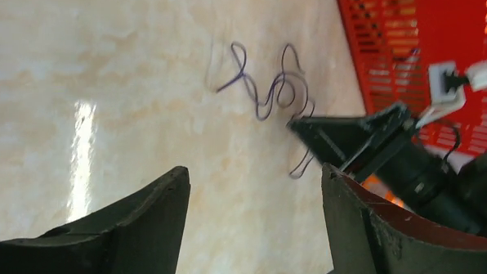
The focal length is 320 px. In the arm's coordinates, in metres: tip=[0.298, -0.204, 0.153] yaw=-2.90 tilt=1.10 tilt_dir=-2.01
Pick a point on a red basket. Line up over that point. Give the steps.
Red basket: at (424, 0)
Where the gripper would land: (110, 145)
Error right in the picture ≈ 0.340 m
Error up in the picture ≈ 0.155 m
Picture right, in the arm's axes = (cos(yaw), sin(yaw)) = (cos(-2.90), sin(-2.90)) = (-0.971, -0.239)
Picture up, in the arm's axes = (-sin(yaw), cos(yaw)) = (0.239, -0.971)
Move = error right × picture right + error up × picture up = 0.340 × (-0.971, -0.239) + 0.155 × (0.239, -0.971) = (-0.293, -0.232) m
Goal = tip + move = (0.298, -0.204) + (-0.293, -0.232) = (0.005, -0.436) m
Distance to move = √((-0.293)² + (-0.232)²) = 0.374 m
Lined up before moving (within 0.02 m)? 0.374 ≥ 0.02, so no
